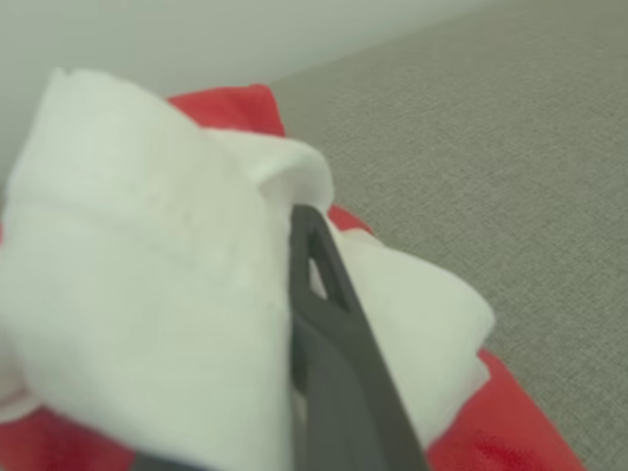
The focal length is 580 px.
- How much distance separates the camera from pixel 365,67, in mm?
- Somewhere near 424 mm.
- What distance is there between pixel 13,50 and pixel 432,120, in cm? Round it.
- My estimate is 30 cm.
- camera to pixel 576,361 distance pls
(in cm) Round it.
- That's 24 cm.
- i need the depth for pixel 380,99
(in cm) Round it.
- Roughly 39 cm.
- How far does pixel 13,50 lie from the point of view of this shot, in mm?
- About 399 mm.
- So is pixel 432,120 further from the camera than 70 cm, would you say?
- Nope
